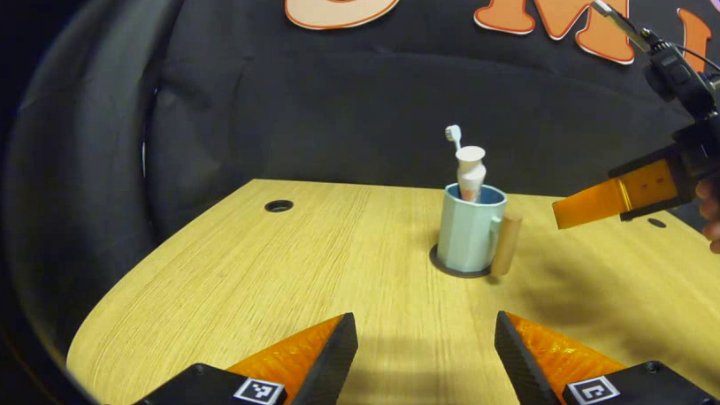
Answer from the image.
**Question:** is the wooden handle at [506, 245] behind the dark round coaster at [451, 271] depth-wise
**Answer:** no

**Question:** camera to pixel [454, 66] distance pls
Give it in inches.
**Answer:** approximately 18.1 inches

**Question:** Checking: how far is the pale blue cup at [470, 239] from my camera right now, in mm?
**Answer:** approximately 336 millimeters

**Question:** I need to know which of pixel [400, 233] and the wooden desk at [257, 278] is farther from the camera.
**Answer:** pixel [400, 233]

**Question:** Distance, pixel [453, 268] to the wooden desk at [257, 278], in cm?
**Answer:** approximately 27.2 centimeters

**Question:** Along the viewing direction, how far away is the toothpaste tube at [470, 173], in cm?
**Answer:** approximately 30.2 centimeters

